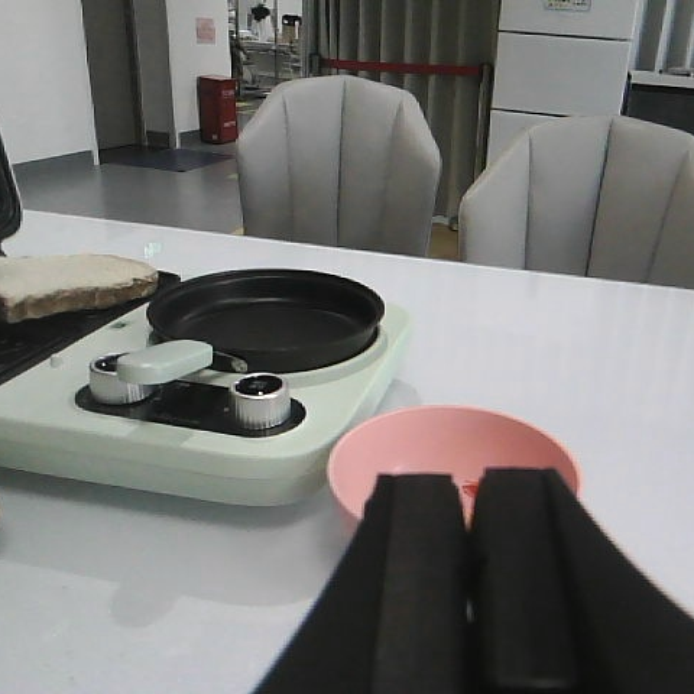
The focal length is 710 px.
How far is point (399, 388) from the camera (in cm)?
57.1
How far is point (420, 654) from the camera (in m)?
0.08
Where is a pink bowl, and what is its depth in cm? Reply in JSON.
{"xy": [453, 440], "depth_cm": 42.5}
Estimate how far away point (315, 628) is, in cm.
7.6
